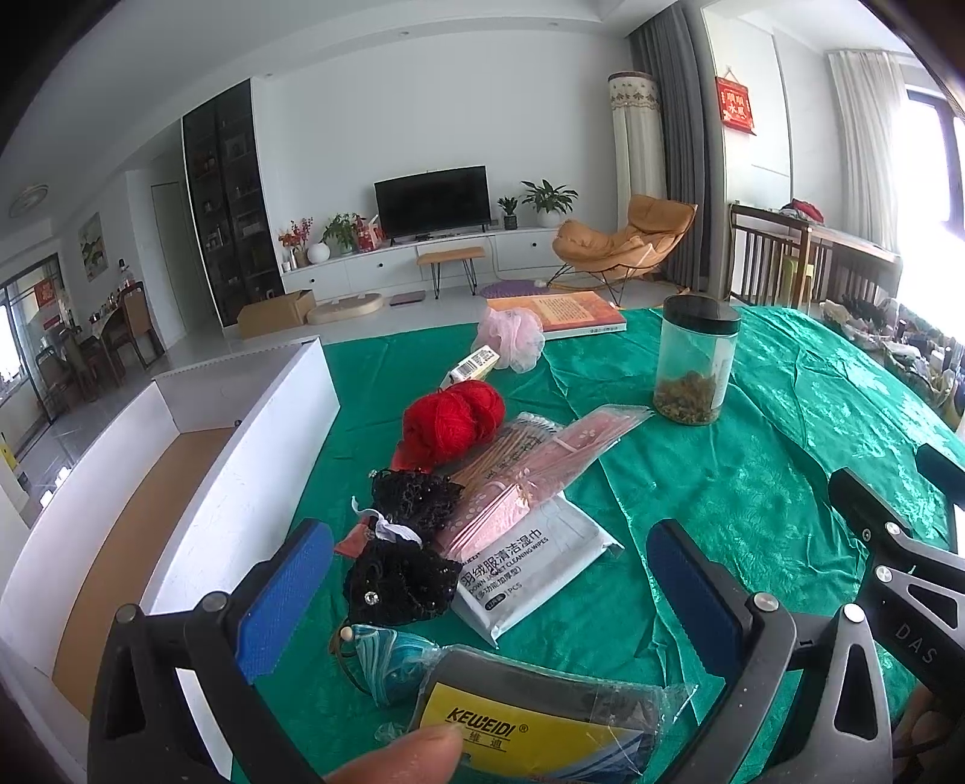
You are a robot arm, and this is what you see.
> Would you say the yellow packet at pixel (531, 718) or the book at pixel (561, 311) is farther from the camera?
the book
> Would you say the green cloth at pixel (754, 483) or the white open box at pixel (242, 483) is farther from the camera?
the green cloth
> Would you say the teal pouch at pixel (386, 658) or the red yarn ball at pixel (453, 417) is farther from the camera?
the red yarn ball
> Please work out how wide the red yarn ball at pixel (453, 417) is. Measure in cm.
approximately 6 cm
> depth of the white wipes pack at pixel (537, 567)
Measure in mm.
approximately 226 mm
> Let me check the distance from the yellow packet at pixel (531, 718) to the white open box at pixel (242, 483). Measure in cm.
approximately 25 cm
